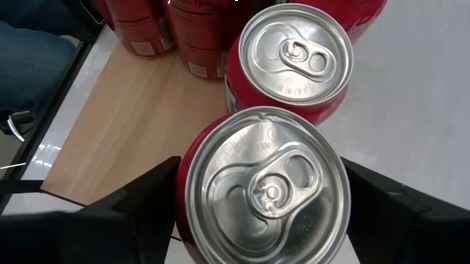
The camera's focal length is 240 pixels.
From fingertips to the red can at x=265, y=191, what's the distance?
about 3.4 cm
